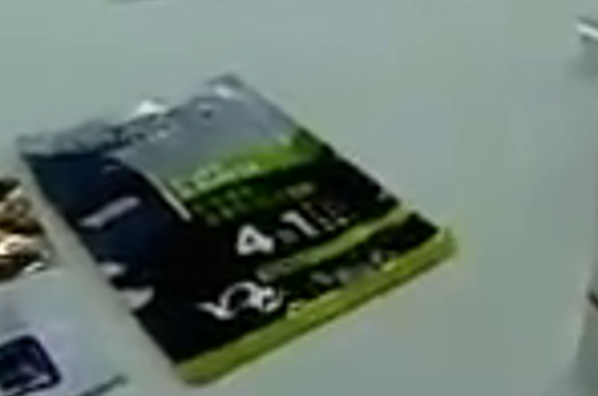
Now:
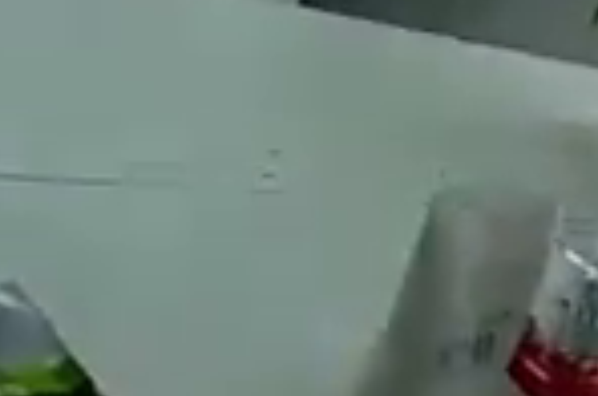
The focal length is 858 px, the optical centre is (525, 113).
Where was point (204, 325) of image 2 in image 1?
[430, 85]
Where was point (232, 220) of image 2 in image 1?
out of view
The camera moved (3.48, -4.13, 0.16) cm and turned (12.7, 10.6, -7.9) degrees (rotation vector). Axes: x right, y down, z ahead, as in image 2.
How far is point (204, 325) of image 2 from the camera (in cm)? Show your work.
In image 1: (430, 85)
Lens distortion: too large to triangulate
Estimated depth ≈ 41.6 cm
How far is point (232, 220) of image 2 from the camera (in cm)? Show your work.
In image 1: out of view, so can't triangulate
Estimated depth ≈ 54.0 cm
